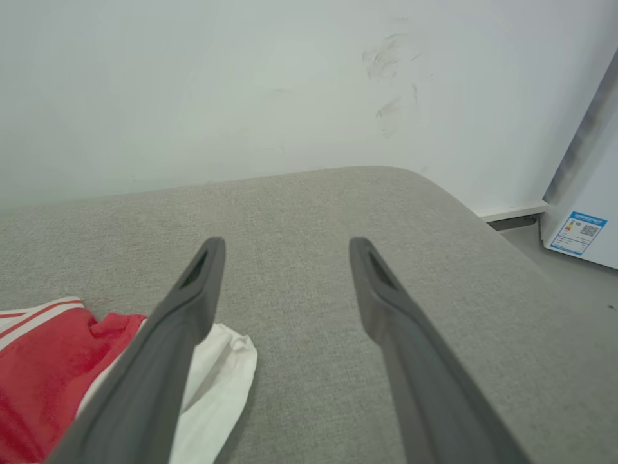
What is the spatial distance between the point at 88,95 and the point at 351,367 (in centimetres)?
52.4

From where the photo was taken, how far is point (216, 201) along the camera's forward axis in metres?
0.364

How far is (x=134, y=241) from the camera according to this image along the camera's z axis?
291 mm

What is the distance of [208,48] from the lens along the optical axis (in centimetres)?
45.9

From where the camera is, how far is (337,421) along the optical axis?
7.14 inches

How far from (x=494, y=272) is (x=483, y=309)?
5.3 cm

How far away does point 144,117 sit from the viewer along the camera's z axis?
484 millimetres

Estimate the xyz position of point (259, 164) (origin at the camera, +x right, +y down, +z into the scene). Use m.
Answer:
(-0.095, -0.129, 0.593)

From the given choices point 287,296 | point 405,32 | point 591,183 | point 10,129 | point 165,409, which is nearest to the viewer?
point 165,409

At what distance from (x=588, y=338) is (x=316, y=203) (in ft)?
0.856

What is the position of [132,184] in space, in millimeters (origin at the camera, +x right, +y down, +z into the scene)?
(-318, -86, 539)

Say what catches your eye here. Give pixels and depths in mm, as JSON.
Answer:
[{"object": "white wall", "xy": [194, 84], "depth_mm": 480}]

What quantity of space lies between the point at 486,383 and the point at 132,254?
0.969 ft

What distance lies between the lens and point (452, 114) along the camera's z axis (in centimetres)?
65.6

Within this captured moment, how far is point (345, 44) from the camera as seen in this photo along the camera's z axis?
51.7 centimetres

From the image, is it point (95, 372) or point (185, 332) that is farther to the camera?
point (95, 372)

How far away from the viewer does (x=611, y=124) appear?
2.382ft

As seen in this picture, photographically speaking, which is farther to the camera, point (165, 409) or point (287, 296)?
point (287, 296)
